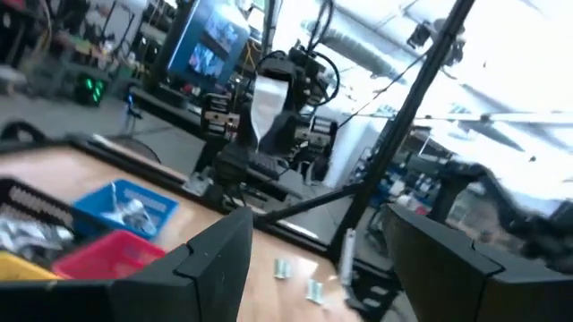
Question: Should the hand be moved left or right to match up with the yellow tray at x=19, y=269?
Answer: Left

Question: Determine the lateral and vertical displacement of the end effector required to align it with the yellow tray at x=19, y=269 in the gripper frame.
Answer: 9.7in to the left / 4.6in down

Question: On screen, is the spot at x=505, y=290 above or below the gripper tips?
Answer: Below

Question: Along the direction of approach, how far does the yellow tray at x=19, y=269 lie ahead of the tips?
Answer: Roughly 4.2in

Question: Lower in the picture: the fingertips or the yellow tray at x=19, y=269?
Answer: The yellow tray at x=19, y=269

